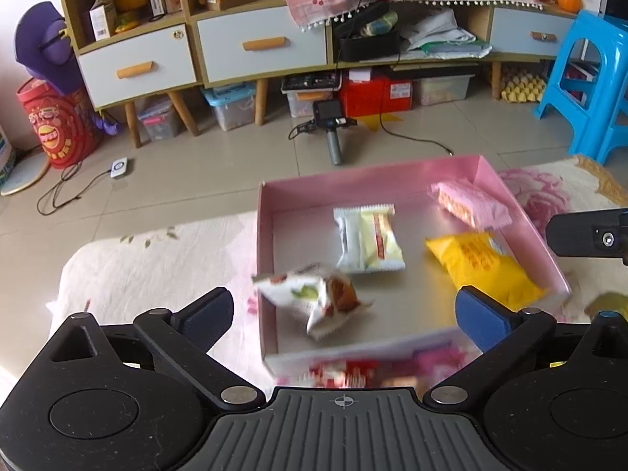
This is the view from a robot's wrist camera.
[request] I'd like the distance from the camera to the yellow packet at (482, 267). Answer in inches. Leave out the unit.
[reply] 10.4
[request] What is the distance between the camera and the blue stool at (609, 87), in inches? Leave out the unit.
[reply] 31.2
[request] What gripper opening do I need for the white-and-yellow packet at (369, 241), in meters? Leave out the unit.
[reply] 0.052
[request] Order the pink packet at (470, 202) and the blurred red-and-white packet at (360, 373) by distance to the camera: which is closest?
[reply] blurred red-and-white packet
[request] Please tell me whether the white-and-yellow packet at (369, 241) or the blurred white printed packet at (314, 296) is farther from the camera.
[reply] white-and-yellow packet
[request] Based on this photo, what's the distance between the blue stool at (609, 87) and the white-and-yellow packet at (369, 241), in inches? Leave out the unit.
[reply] 37.5
